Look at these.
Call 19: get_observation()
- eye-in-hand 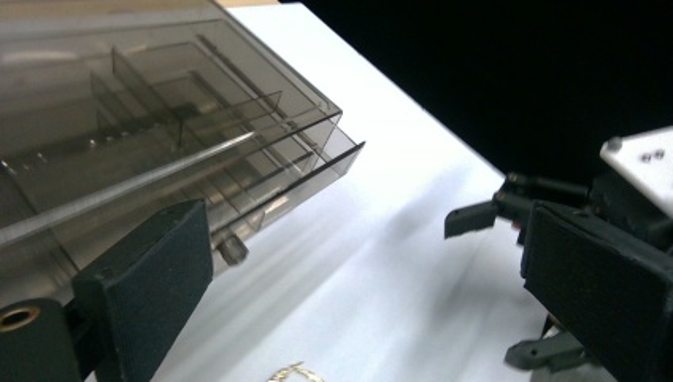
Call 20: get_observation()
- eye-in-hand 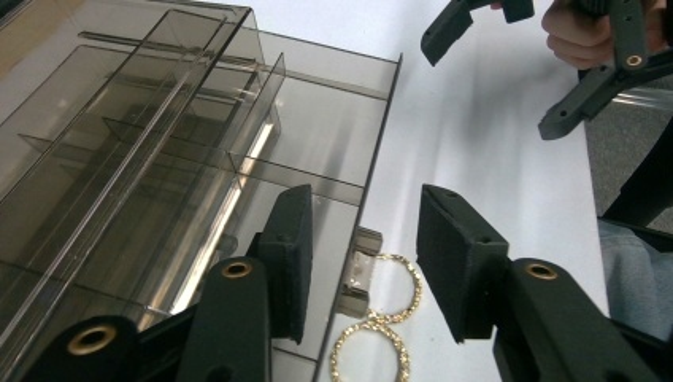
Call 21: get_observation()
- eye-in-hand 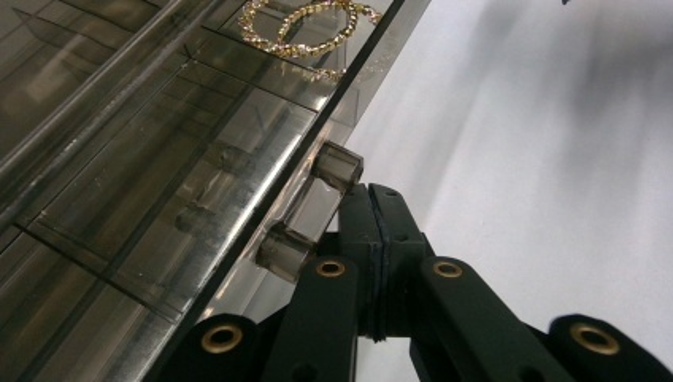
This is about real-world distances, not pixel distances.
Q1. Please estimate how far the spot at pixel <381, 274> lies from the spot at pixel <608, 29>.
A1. 277 mm

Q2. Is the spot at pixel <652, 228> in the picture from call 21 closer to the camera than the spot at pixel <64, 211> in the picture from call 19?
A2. No

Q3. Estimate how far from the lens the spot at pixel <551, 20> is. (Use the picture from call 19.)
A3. 728 mm

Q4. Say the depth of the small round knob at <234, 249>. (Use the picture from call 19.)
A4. 143 mm

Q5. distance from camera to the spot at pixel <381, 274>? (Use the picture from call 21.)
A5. 80 mm

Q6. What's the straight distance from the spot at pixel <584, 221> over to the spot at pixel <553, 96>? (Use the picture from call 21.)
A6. 84 mm

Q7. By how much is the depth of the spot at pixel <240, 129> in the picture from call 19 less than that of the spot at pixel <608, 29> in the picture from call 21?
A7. 65 mm

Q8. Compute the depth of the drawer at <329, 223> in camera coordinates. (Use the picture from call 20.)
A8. 237 mm

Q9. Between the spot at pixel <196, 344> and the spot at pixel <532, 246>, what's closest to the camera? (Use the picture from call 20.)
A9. The spot at pixel <196, 344>

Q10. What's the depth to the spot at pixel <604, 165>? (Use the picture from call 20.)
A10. 1005 mm

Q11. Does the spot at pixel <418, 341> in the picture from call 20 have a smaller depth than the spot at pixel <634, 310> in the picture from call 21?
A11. No

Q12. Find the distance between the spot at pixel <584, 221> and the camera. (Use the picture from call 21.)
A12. 180 mm

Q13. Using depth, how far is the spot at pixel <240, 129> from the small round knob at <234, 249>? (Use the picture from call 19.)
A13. 65 mm

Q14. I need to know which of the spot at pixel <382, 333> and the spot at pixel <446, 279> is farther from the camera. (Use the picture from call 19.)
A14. The spot at pixel <446, 279>

